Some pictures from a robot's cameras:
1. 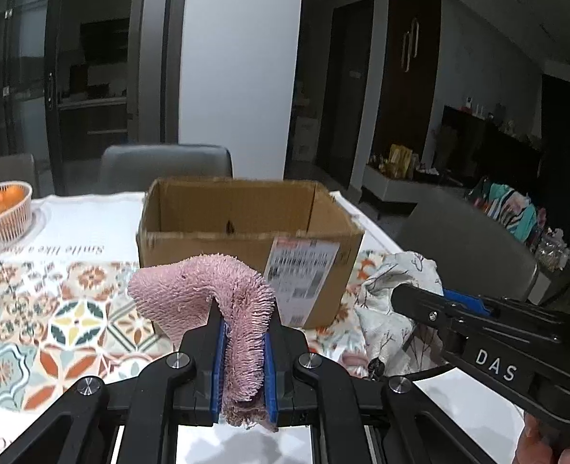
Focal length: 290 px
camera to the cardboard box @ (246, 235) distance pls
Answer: 27.1 centimetres
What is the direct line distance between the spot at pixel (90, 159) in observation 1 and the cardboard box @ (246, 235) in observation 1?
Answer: 346.3 centimetres
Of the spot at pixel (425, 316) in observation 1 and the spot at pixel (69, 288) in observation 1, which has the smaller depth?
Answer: the spot at pixel (425, 316) in observation 1
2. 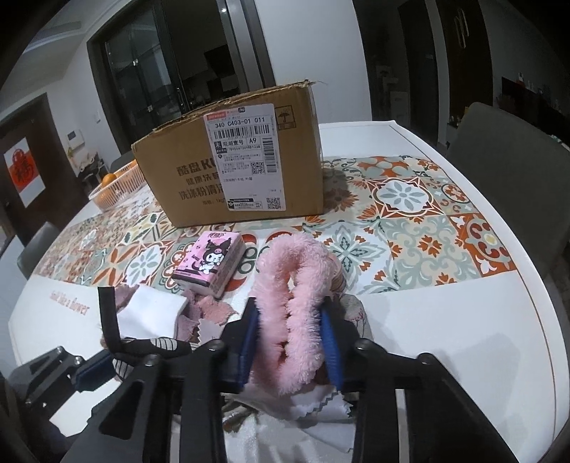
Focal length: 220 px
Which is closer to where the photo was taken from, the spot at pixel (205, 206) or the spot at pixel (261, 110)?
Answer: the spot at pixel (261, 110)
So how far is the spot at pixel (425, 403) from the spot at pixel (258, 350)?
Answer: 7.7 centimetres
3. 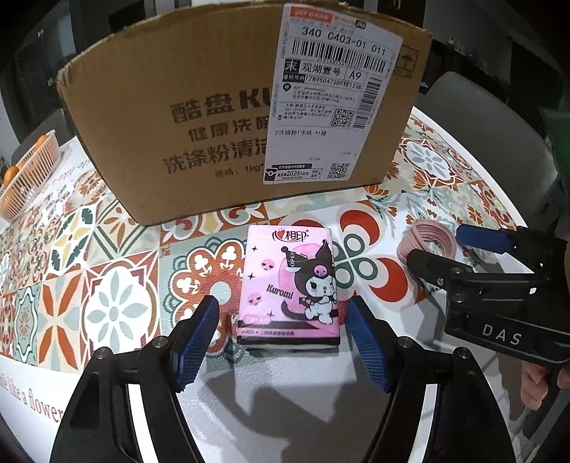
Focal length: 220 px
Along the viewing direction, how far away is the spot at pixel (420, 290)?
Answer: 13.3 centimetres
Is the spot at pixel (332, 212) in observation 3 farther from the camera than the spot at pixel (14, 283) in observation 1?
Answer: no
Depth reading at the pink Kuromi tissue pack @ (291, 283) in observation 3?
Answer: 10.9 centimetres
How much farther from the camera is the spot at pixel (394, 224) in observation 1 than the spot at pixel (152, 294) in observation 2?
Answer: 223.4 centimetres
